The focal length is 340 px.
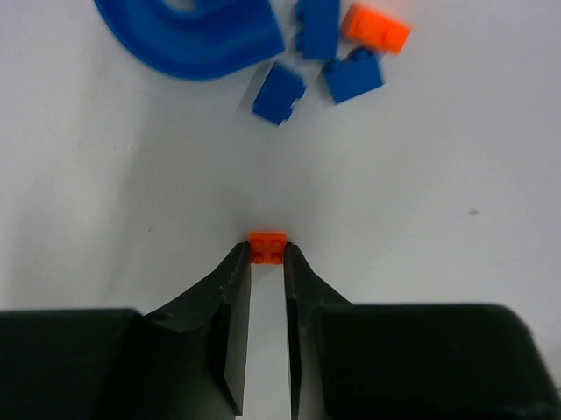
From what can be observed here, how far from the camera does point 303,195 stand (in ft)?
0.43

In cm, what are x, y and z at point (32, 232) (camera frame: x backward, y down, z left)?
(-14.1, 0.9, 10.4)

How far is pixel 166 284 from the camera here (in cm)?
16.3

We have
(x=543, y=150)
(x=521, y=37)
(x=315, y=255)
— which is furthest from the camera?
(x=315, y=255)

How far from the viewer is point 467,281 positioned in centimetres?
16.4

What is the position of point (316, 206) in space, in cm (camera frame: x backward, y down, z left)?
(-13.5, -0.2, -1.3)

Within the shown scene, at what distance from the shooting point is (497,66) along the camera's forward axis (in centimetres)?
10.3

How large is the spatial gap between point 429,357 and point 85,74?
0.12m

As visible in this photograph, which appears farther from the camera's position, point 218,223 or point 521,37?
point 218,223

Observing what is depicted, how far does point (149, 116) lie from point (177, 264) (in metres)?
0.07

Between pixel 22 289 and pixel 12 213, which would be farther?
pixel 22 289

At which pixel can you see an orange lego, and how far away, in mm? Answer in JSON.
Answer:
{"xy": [268, 246], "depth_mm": 144}

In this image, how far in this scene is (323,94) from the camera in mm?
108

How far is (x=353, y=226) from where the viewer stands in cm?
14.2

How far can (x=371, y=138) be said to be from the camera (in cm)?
11.7

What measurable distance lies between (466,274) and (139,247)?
0.15 metres

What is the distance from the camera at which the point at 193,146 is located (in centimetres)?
11.8

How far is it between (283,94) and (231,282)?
0.06m
